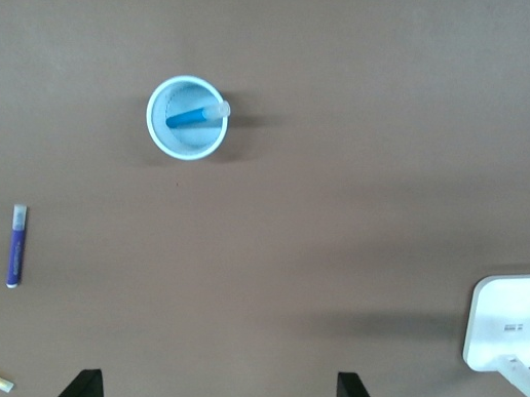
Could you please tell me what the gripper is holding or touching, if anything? The gripper doesn't appear to be holding or touching anything.
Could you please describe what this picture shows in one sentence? A brownish-grey surface seen from above holds a light blue cup with a blue marker in it, another marker lying at the left, and a white object at the right edge, with two dark gripper tips at the bottom.
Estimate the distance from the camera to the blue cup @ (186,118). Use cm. 50.5
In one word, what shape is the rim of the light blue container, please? Round
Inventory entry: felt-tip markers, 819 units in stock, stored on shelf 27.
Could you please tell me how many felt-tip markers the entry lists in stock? 819 units
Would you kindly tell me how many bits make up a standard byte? Eight bits
